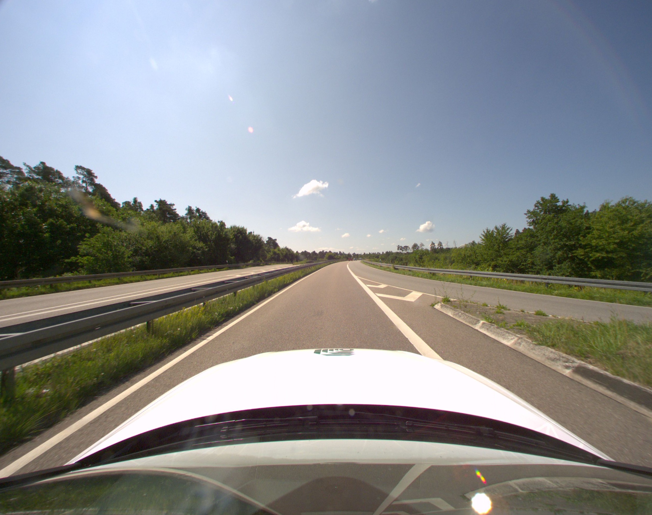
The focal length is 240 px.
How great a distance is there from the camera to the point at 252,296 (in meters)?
8.82

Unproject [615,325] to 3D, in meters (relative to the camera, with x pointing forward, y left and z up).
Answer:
(3.97, -4.64, -1.12)

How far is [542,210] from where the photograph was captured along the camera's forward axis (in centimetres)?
2830

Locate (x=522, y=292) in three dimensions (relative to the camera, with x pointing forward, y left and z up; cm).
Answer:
(1096, -860, -163)

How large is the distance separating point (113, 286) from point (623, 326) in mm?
20716

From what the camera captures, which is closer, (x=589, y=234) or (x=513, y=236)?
(x=589, y=234)

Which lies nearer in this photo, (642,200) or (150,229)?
(642,200)

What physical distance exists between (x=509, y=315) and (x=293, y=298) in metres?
6.54

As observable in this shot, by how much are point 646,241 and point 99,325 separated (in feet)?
104

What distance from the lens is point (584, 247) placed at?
22431mm

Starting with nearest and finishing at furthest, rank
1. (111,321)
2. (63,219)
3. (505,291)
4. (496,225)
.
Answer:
(111,321) < (505,291) < (63,219) < (496,225)

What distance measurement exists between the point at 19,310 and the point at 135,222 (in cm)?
2881

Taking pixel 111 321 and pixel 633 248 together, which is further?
pixel 633 248

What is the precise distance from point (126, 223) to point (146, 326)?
34310mm

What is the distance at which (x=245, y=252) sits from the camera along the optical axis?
51.3 meters

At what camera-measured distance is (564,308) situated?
23.7 feet

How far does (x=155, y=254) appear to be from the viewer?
2528 cm

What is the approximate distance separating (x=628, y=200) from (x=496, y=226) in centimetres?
1367

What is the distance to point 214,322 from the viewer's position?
5.60 meters

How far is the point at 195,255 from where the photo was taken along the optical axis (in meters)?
32.8

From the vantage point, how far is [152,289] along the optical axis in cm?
1259

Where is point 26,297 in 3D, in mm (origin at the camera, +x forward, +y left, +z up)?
(10473, 13077, -1763)

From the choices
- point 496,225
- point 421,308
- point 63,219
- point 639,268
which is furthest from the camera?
point 496,225
